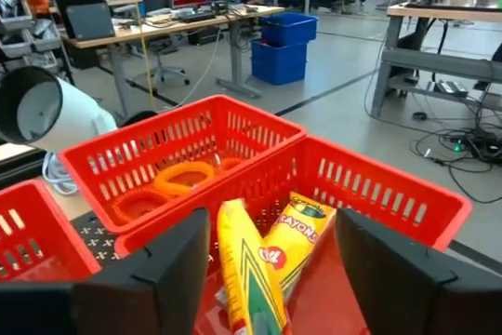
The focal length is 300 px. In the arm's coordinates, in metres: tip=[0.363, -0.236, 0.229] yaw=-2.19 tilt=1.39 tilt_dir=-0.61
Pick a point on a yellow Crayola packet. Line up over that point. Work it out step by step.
Yellow Crayola packet: pixel (300, 224)
Where the gripper would land: (273, 311)
Error right in the image ≈ 0.023 m
Error up in the image ≈ 0.064 m
Image right, in the arm's axes = (cos(yaw), sin(yaw)) = (cos(-2.19), sin(-2.19)) = (-0.580, -0.814)
Image up, in the arm's axes = (-sin(yaw), cos(yaw)) = (0.814, -0.580)
Move = error right · image right + error up · image up = 0.023 · (-0.580, -0.814) + 0.064 · (0.814, -0.580) = (0.039, -0.056) m
New position = tip + move = (0.363, -0.236) + (0.039, -0.056) = (0.402, -0.292) m
Distance to move = √(0.039² + (-0.056)²) = 0.068 m
Lined up to begin with (within 0.02 m)? 0.068 ≥ 0.02, so no
